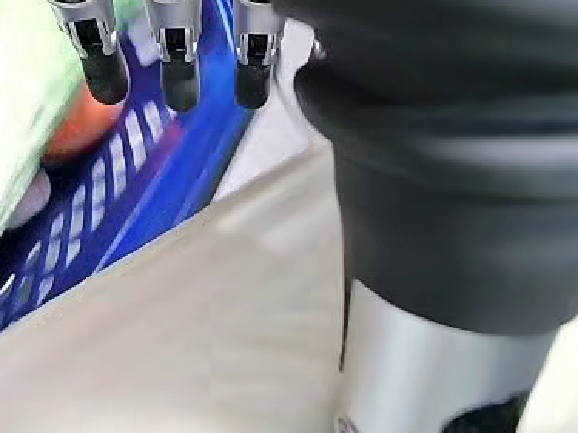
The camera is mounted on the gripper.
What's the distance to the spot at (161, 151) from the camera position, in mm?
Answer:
329 mm
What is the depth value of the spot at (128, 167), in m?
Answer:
0.330 m
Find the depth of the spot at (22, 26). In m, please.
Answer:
0.211 m
